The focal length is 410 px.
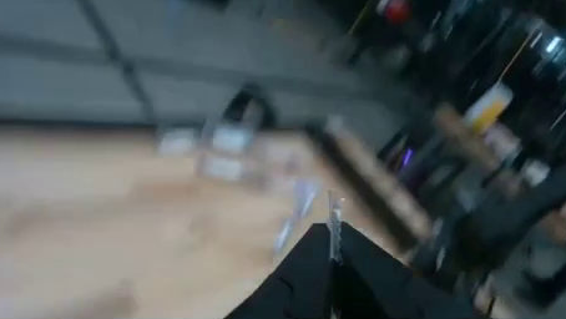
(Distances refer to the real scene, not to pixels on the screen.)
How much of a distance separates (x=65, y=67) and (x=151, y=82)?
0.445 meters

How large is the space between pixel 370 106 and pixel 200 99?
2321 mm

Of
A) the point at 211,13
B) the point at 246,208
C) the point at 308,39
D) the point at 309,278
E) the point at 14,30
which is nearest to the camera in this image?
the point at 309,278

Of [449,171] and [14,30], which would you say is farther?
[449,171]

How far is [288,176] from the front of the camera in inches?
26.17

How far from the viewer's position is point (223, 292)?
1.388ft

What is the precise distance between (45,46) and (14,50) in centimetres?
16.1

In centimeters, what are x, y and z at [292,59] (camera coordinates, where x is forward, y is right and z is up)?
(396.1, 9.5, 97.8)

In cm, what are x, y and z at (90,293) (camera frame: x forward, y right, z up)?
(34.3, -16.3, -11.4)

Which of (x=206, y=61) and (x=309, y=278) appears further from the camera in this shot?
(x=206, y=61)

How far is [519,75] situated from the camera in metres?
3.976

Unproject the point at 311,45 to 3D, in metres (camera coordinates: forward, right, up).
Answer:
(4.716, 0.330, 1.325)

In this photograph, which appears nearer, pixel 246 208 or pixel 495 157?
pixel 246 208

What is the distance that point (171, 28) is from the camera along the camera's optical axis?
9.665ft

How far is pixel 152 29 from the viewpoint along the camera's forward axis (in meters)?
2.761

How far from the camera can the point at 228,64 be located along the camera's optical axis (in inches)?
120.08

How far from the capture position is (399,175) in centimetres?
200.9

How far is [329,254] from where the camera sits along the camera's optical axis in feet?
0.276

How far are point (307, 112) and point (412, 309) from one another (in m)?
3.196

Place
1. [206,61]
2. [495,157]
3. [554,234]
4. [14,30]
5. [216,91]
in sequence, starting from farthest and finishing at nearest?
[206,61], [216,91], [14,30], [495,157], [554,234]

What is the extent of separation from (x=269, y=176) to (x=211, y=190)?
126 mm

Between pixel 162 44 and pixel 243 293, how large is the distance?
254.4 centimetres

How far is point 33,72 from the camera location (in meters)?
1.800
